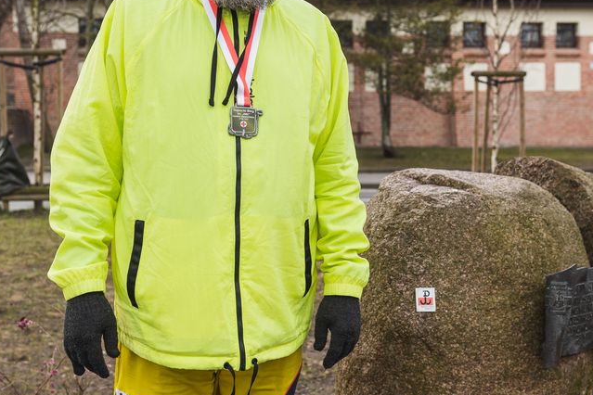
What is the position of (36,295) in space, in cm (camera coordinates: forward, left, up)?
(659, 202, -76)

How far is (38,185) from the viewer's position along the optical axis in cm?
1094

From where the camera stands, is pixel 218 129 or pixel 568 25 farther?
pixel 568 25

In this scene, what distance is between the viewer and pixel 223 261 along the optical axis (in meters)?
2.27

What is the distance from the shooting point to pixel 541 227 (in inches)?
124

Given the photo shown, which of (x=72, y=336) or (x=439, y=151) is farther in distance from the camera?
(x=439, y=151)

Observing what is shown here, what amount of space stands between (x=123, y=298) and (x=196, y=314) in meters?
0.22

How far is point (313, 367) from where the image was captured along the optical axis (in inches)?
207

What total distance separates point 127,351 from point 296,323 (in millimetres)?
484

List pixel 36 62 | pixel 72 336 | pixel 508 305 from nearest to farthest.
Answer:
1. pixel 72 336
2. pixel 508 305
3. pixel 36 62

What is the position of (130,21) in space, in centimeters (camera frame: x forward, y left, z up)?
(231, 46, 49)

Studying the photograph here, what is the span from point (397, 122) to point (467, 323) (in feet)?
82.9

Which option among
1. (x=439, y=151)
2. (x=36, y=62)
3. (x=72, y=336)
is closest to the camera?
(x=72, y=336)

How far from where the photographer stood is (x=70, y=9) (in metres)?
24.2

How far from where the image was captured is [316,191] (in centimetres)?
261

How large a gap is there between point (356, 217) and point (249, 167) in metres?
0.44

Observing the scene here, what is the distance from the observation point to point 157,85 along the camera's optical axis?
2.29m

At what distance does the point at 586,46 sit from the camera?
2827 centimetres

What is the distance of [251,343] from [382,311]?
0.89 metres

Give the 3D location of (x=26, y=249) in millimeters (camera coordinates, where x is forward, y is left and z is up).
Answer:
(8475, 2716, -523)

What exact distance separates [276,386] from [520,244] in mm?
1121

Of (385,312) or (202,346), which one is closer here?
(202,346)

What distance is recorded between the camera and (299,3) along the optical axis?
8.57ft
